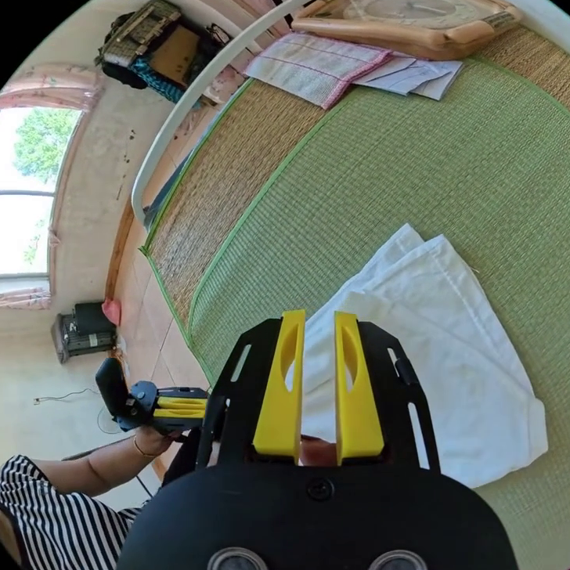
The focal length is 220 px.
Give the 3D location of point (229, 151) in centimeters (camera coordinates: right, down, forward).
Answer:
(-12.6, -29.0, 43.4)

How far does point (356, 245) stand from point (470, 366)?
0.654 ft

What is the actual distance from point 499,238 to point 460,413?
0.677ft

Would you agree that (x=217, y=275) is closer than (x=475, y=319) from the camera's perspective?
No

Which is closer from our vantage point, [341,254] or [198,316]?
[341,254]

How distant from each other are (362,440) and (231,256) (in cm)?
37.8

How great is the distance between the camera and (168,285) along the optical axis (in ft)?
1.68

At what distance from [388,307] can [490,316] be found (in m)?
0.12

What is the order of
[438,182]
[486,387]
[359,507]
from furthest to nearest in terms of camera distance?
[438,182]
[486,387]
[359,507]

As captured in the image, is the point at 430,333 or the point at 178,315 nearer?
the point at 430,333

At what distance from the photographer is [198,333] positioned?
43.5 cm

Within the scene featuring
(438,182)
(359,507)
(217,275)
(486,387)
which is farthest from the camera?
(217,275)

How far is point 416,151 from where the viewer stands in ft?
0.75

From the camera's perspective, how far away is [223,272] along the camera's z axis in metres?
0.41

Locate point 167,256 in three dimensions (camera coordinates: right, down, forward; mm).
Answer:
(-297, -79, 525)

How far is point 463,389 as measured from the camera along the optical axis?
168 millimetres

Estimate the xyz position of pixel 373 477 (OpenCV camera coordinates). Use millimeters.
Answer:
(20, 47, 37)

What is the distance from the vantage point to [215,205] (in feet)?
1.44

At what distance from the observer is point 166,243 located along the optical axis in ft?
1.76

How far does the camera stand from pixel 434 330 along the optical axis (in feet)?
0.67

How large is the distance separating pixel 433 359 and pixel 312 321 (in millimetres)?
162

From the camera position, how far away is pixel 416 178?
227 millimetres

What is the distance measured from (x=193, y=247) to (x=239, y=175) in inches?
7.04
